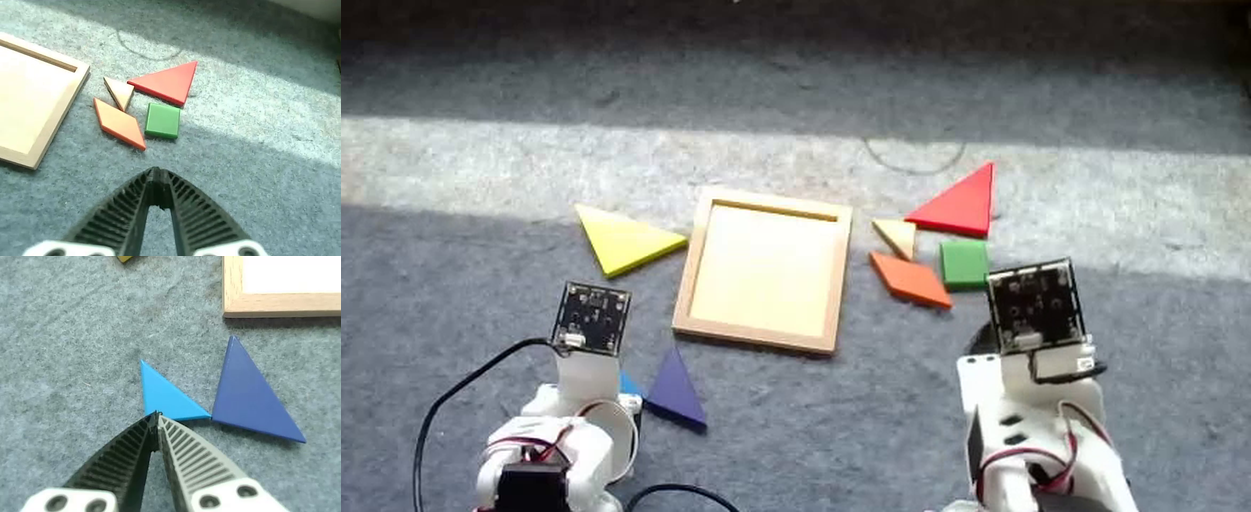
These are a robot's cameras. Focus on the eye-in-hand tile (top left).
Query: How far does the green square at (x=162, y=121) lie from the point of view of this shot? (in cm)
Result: 25.6 centimetres.
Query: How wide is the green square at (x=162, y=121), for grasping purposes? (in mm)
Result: Around 35 millimetres, I'd say.
